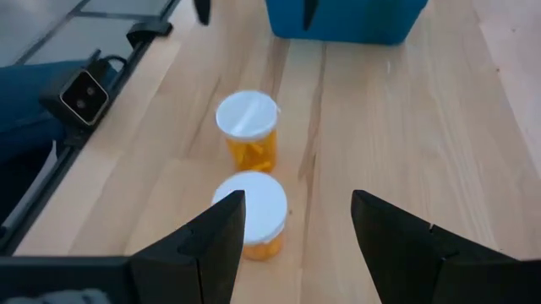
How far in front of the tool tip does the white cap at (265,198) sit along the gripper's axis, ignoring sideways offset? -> 1.9 inches.
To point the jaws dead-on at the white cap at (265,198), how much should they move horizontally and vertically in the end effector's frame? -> Left 0.6 inches, down 1.0 inches.
